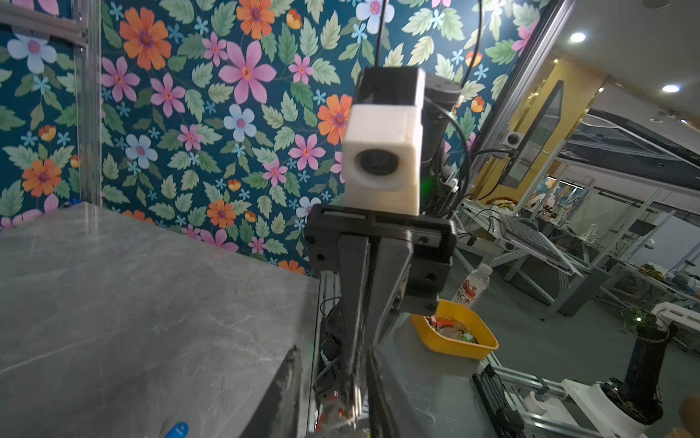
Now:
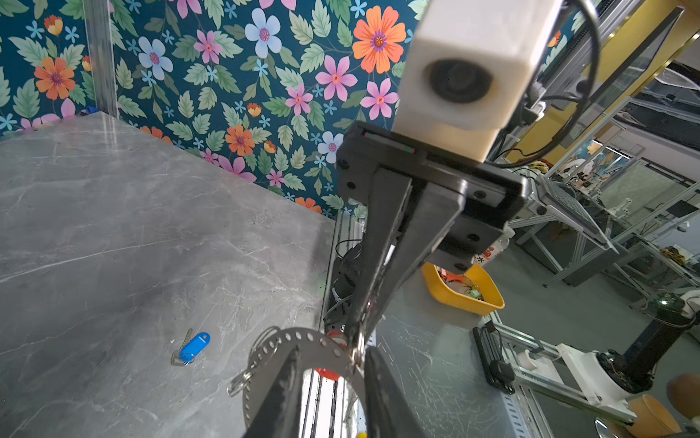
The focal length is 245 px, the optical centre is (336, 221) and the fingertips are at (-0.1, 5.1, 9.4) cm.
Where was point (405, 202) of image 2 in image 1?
[367, 257]
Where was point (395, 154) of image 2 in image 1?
[351, 222]
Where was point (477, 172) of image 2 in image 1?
[416, 223]
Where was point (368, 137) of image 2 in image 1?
[327, 214]
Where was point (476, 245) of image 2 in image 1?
[435, 283]
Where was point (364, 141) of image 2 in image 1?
[324, 217]
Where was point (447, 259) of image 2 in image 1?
[418, 302]
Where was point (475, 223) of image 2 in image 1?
[429, 264]
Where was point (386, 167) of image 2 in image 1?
[346, 233]
